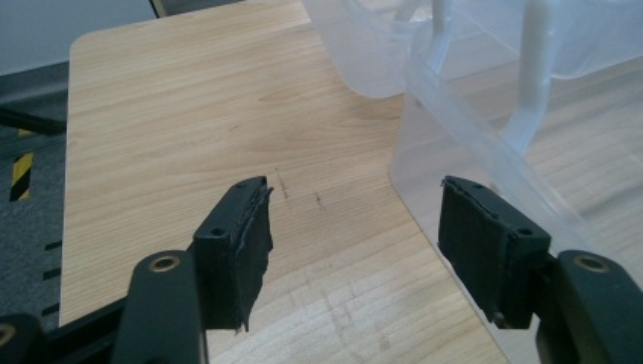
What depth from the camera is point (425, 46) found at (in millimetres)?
162

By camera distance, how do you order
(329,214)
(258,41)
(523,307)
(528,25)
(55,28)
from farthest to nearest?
(55,28) > (258,41) > (329,214) > (528,25) > (523,307)

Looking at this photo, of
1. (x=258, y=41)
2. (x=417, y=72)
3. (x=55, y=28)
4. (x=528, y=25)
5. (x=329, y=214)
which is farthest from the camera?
(x=55, y=28)

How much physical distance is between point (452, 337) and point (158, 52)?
36.2 cm

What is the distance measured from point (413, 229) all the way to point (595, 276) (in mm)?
160

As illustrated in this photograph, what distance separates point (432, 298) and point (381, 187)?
0.273 ft

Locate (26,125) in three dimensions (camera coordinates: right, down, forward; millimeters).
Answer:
(-901, -171, 998)

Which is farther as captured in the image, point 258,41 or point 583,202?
point 258,41

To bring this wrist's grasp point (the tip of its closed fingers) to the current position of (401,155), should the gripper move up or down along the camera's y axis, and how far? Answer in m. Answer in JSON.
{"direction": "up", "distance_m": 0.023}

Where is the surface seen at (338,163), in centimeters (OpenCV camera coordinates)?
(1.4, -1.4, 25.5)

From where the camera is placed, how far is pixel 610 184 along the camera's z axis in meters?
0.240

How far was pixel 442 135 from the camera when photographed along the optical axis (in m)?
0.171

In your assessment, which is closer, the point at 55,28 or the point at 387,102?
the point at 387,102

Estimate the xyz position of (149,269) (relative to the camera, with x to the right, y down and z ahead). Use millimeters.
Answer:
(-35, 18, 66)

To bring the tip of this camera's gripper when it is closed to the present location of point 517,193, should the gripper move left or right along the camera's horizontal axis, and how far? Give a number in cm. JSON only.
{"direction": "right", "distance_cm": 6.5}

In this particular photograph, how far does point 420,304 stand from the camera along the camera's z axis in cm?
19.2

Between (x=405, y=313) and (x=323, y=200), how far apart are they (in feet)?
0.296

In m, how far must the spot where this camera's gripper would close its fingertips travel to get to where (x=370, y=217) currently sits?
0.118

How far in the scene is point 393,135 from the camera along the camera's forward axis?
0.888 feet

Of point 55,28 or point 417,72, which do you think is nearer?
point 417,72

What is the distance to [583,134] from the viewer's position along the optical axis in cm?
26.9

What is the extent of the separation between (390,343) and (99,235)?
19.7 centimetres

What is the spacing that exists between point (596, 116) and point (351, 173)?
0.224 metres

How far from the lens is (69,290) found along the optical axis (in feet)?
0.645

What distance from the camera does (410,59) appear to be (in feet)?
0.548

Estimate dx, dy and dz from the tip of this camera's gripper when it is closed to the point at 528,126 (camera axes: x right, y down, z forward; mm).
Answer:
(70, -28, 15)

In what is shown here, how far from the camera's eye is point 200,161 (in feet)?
0.838
